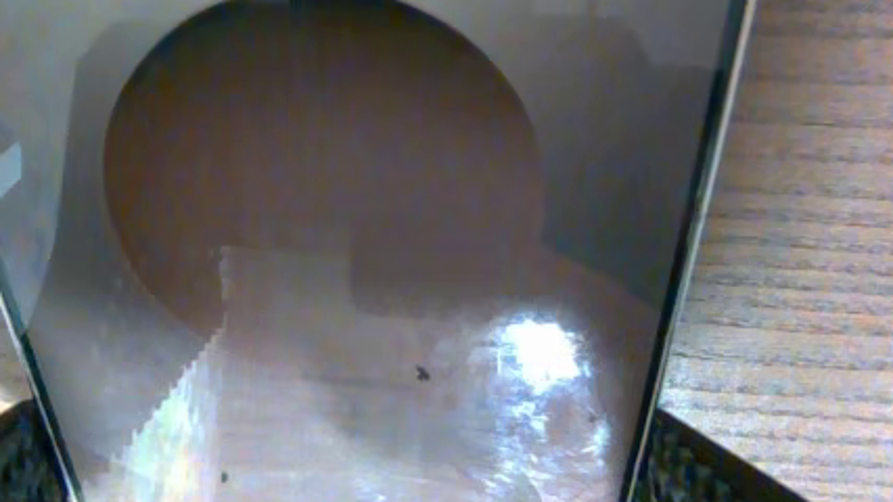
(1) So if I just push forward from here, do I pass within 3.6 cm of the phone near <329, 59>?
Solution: No
